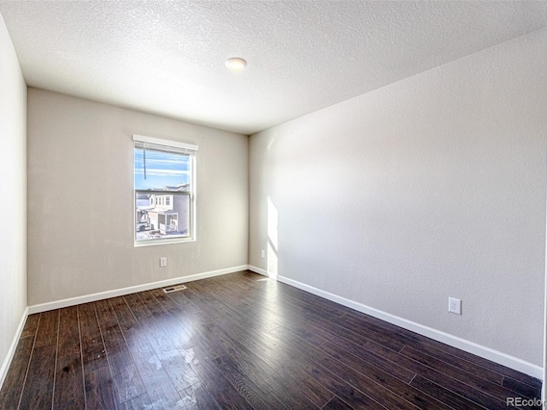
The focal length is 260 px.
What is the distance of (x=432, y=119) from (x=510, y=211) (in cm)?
97

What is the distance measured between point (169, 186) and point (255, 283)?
1967 millimetres

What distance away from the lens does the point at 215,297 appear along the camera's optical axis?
3256 millimetres

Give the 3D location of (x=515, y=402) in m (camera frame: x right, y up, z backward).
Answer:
(1.49, -1.22, -1.66)

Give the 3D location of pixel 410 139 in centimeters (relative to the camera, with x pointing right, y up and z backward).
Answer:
(132, 64, -256)

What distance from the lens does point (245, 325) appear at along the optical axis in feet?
8.39

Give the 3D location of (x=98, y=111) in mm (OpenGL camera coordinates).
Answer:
(-2190, 1171, -3102)

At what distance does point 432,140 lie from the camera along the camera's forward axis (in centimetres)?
242

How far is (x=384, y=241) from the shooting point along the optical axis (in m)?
2.76

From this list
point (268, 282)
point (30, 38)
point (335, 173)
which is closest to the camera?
point (30, 38)

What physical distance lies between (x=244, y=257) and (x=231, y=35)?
356 cm

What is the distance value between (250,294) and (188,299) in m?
0.80

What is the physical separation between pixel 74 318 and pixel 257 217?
9.22 ft

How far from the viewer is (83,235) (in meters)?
3.01

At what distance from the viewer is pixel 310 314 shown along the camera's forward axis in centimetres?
286

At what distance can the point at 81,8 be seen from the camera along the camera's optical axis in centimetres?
161

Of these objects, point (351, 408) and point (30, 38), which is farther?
point (30, 38)

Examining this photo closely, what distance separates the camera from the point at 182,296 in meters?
3.27

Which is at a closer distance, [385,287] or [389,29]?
[389,29]

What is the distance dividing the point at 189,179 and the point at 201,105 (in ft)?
4.11

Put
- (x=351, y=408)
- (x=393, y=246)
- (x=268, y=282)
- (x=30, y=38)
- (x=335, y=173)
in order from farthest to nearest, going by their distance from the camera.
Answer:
(x=268, y=282) > (x=335, y=173) > (x=393, y=246) > (x=30, y=38) > (x=351, y=408)

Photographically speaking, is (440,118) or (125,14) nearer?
(125,14)

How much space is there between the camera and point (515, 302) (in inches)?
79.2
